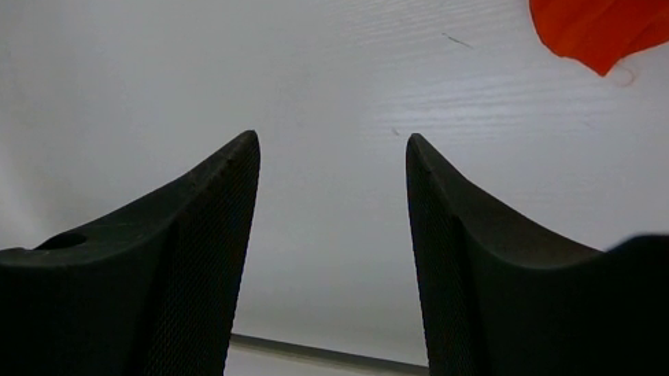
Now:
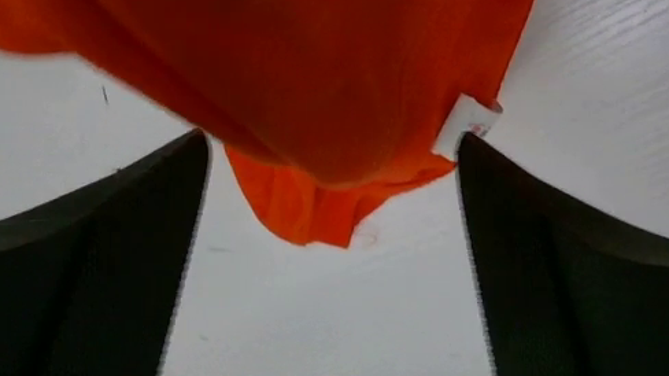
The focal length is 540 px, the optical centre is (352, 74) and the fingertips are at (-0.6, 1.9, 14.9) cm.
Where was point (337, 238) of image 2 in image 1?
[599, 62]
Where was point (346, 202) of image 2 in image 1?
[637, 18]
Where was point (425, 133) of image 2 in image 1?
out of view
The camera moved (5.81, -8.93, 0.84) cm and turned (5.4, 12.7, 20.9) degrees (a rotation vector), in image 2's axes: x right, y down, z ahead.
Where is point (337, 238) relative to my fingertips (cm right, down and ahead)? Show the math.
In image 1: (599, 62)
Lens distortion: small
With the camera's turn undone = (599, 62) rotated by (-5.4, -12.7, -20.9) degrees = (457, 51)
Disparity in y = 51 - 238 = -187 px
Pixels from centre = 51 - 74 = -23 px
Depth = (focal length * move down - pixels from centre * move ahead) / disparity = (540 * (-8.93) - (-23) * 0.84) / (-187) = (-4822.2 - (-19.32)) / (-187) = -4802.88 / (-187) = 25.7 cm
Right of the camera = (x - centre x) * depth / focal length = (337 - 352) * 25.7 / 540 = -0.7 cm
Down from the camera = (y - centre y) * depth / focal length = (238 - 74) * 25.7 / 540 = 7.8 cm
From the fingertips = (right, down, depth) - fingertips = (-0.7, 7.8, 25.7) - (-0.6, 1.9, 14.9) = (-0.1, 5.9, 10.8) cm
Would the fingertips close on that exact spot? no
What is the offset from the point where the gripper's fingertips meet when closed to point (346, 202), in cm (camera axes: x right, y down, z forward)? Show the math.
In image 1: (637, 18)
Lens distortion: small
With the camera's turn undone = (637, 18) rotated by (-5.4, -12.7, -20.9) degrees = (472, 2)
Disparity in y = 2 - 202 = -200 px
Pixels from centre = 2 - 74 = -72 px
Depth = (focal length * move down - pixels from centre * move ahead) / disparity = (540 * (-8.93) - (-72) * 0.84) / (-200) = (-4822.2 - (-60.48)) / (-200) = -4761.72 / (-200) = 23.8 cm
Right of the camera = (x - centre x) * depth / focal length = (346 - 352) * 23.8 / 540 = -0.3 cm
Down from the camera = (y - centre y) * depth / focal length = (202 - 74) * 23.8 / 540 = 5.6 cm
From the fingertips = (right, down, depth) - fingertips = (-0.3, 5.6, 23.8) - (-0.6, 1.9, 14.9) = (0.3, 3.7, 8.9) cm
Would the fingertips close on that exact spot? no
